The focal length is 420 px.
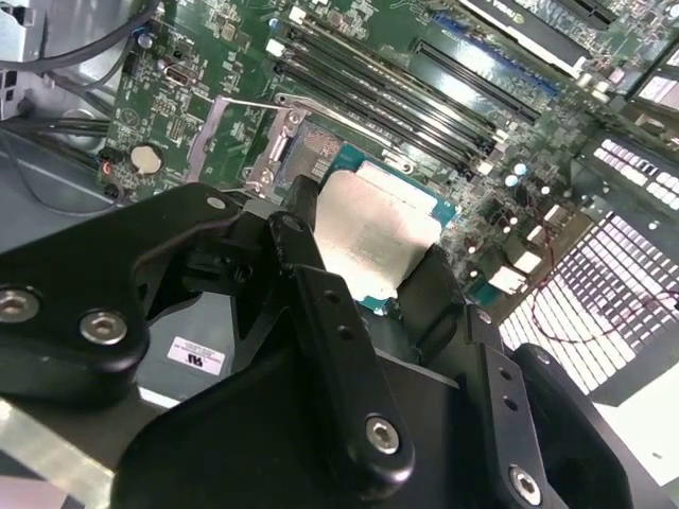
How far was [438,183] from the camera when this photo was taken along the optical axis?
0.293 m

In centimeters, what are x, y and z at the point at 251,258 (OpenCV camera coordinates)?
(-2.1, 0.1, 10.5)

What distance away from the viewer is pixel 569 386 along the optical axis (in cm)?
10.2

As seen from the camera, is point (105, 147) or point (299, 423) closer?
point (299, 423)

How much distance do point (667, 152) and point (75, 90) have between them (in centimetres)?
35.9

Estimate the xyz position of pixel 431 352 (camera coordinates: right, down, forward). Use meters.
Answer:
(0.027, 0.029, 0.123)

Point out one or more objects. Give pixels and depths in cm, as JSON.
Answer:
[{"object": "socket", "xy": [309, 153], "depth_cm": 28.4}, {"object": "cpu", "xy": [371, 239], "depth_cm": 14.3}]

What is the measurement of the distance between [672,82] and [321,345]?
11.83 inches

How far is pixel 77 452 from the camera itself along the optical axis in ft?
0.174

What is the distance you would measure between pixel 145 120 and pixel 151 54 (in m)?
0.042

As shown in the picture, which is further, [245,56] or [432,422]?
[245,56]

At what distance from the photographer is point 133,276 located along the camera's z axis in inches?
2.82

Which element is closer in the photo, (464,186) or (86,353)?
(86,353)

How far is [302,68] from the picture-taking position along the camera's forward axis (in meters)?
0.256

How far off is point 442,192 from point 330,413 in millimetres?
256

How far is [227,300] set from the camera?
0.282 metres

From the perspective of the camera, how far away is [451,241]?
0.320 metres

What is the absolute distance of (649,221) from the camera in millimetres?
230
